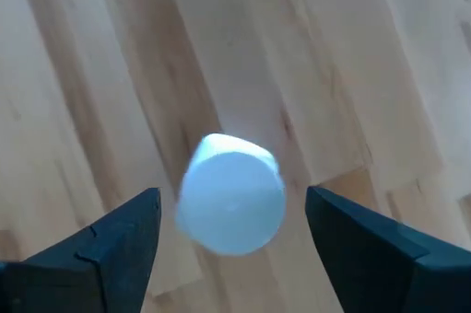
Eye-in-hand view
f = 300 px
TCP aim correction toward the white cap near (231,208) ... 2 mm left / 4 mm down
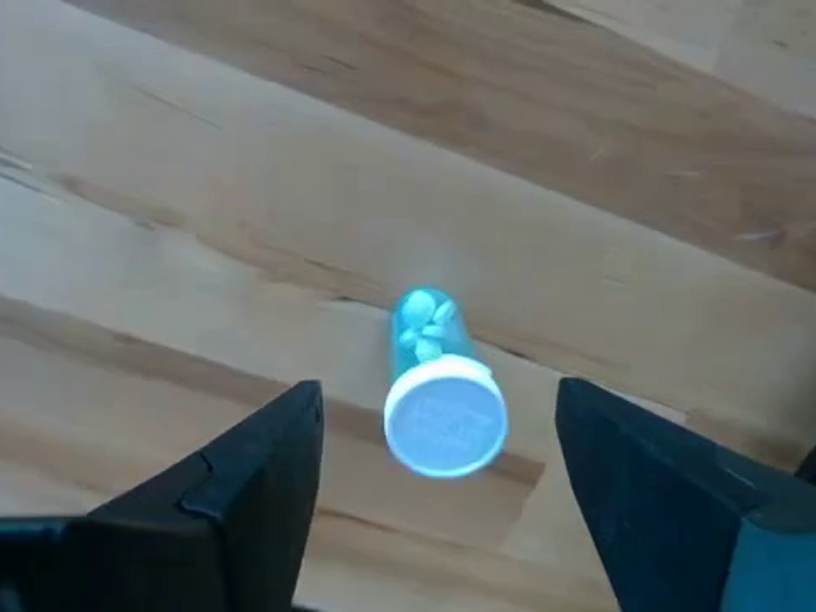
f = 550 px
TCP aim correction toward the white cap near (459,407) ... 3 mm right / 4 mm down
